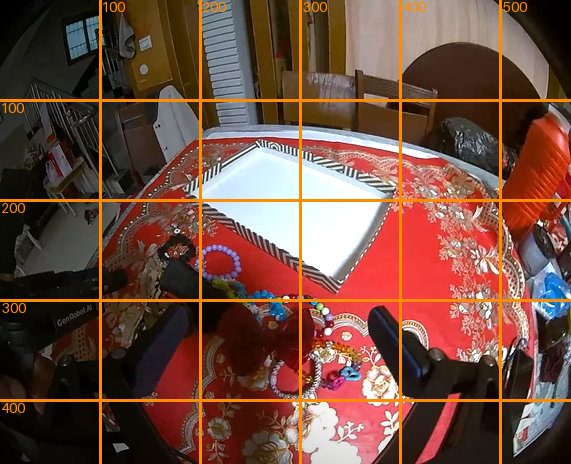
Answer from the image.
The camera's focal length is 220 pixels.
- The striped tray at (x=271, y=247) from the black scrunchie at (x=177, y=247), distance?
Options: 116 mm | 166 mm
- 166 mm
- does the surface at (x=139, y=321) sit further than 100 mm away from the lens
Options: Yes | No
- Yes
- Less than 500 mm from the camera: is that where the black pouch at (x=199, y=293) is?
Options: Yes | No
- Yes
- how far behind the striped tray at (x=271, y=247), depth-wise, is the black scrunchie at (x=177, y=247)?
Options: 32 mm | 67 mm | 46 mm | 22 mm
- 46 mm
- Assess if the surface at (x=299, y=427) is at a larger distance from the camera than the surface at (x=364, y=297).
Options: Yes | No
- No
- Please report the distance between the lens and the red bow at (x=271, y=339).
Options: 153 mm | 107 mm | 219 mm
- 219 mm
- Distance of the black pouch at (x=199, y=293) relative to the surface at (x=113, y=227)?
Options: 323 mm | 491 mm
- 323 mm
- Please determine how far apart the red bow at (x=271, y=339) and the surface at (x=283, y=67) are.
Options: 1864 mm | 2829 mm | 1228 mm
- 1228 mm
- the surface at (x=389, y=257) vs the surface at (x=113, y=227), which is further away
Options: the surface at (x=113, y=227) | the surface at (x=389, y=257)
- the surface at (x=113, y=227)
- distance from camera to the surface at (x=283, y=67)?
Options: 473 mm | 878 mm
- 878 mm
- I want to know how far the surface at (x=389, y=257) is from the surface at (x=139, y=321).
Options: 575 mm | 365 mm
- 365 mm
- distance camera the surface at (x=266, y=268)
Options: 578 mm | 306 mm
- 306 mm
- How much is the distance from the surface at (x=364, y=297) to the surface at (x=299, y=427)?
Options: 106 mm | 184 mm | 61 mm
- 184 mm
